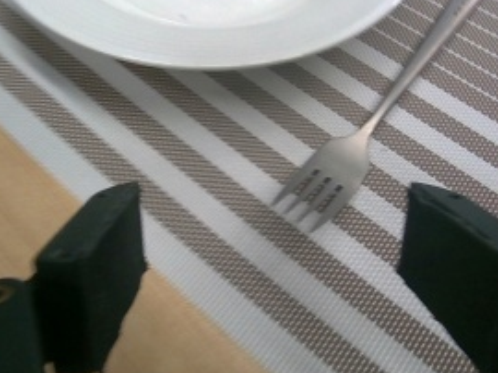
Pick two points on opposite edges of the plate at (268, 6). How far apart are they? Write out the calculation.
True size ≈ 14.1 cm
Edges: (32, 17), (382, 17)
Size in the image = 382 - 32 = 350 px
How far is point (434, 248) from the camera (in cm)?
8.6
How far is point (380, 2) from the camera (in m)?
0.168
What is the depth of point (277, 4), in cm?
20.4
